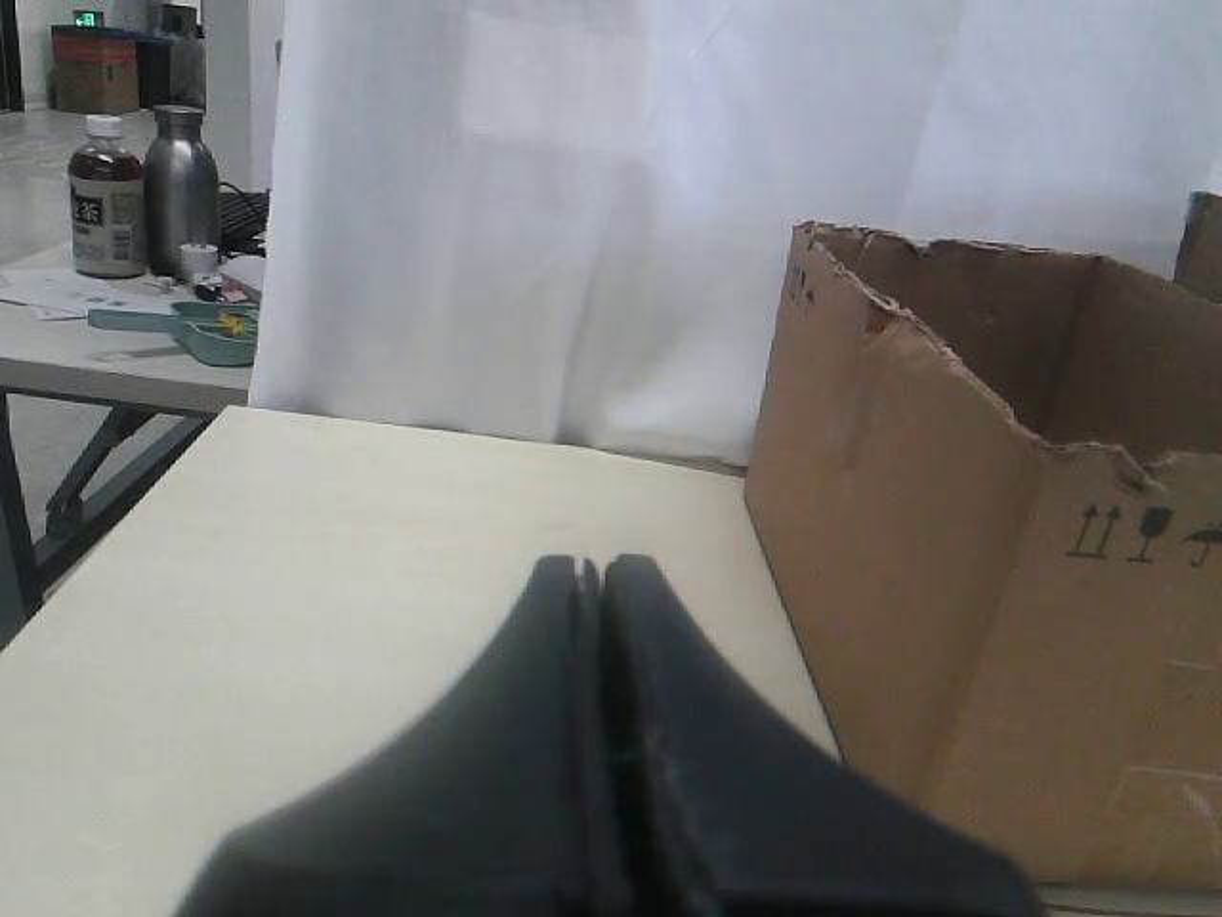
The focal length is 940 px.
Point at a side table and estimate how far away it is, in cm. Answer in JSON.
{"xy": [96, 352], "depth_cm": 85.0}
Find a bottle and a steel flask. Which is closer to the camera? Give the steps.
Bottle: at (105, 172), depth ≈ 101.0 cm
Steel flask: at (182, 161), depth ≈ 112.1 cm
Compare the depths: 101.0 < 112.1
Answer: bottle
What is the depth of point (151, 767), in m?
0.385
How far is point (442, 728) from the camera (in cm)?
7.4
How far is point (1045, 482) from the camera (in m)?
0.279
